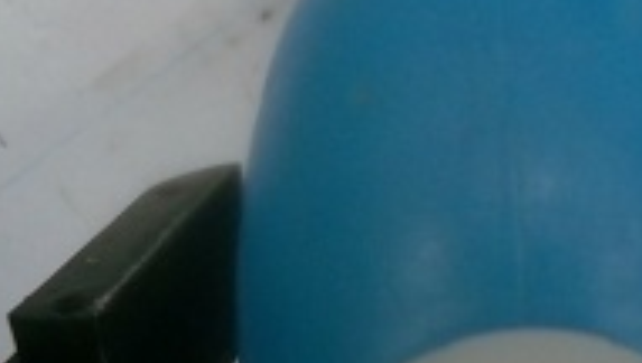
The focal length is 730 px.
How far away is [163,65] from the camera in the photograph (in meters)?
0.231

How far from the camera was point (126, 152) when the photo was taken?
24.0 cm

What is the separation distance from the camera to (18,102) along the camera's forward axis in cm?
24.3

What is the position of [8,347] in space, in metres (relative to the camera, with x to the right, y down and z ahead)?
(-0.102, 0.056, 0.264)

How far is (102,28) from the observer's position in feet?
0.761

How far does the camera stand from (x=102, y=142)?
241 mm

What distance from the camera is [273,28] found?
0.726 ft

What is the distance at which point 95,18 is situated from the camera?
0.232 metres

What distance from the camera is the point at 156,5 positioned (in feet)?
0.745

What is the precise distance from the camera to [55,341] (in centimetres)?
7.3
